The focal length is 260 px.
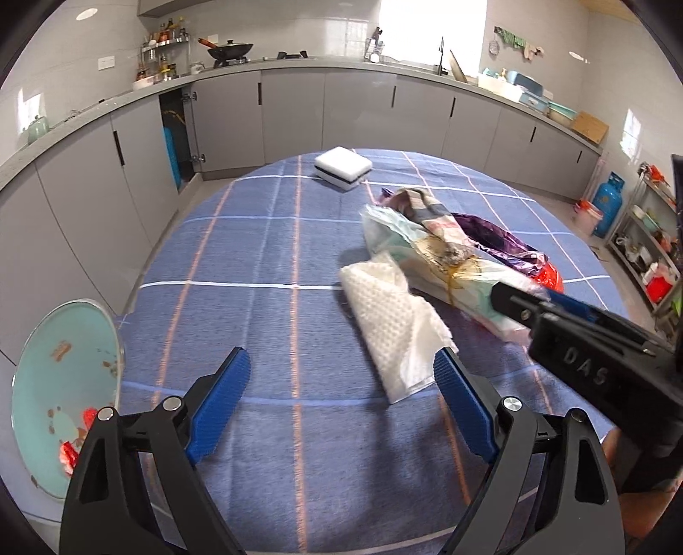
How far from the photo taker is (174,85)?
2.811ft

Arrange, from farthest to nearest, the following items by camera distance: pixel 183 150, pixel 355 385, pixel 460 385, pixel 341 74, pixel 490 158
1. pixel 490 158
2. pixel 183 150
3. pixel 341 74
4. pixel 355 385
5. pixel 460 385

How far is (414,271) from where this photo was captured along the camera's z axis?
200mm

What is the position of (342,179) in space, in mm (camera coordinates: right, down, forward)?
(1, -125, 311)

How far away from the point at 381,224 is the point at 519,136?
2202mm

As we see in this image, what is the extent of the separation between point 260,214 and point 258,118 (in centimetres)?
148.7

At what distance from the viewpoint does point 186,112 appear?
1188 mm

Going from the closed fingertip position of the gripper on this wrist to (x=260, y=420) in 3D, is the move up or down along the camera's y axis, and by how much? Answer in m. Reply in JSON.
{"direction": "down", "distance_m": 0.043}

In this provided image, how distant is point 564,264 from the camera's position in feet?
0.837

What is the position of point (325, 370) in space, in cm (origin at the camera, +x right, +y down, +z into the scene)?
(-1.0, 5.6, 15.7)

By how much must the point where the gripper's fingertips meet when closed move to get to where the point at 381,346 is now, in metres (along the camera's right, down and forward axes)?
(0.025, 0.006, 0.029)

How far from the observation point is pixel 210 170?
1534 millimetres

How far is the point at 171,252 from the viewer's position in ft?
0.697

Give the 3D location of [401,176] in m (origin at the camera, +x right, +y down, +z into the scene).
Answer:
(0.087, -0.154, 0.359)

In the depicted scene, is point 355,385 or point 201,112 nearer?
point 355,385

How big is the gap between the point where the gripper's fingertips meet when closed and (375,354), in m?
0.038

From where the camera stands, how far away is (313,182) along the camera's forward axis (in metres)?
0.319

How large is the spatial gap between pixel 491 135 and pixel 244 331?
2.123 m

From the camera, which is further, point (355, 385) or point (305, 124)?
point (305, 124)

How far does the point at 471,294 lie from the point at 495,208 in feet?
0.796

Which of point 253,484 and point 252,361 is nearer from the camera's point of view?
point 253,484

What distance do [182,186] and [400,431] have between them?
176.1 centimetres

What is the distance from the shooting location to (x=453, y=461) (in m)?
0.117

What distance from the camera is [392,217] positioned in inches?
7.50

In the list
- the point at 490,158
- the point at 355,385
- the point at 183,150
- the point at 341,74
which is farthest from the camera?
the point at 490,158

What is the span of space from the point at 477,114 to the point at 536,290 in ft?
6.290

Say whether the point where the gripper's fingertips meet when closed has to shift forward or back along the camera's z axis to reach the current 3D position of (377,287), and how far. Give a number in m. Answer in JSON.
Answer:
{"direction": "forward", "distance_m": 0.050}
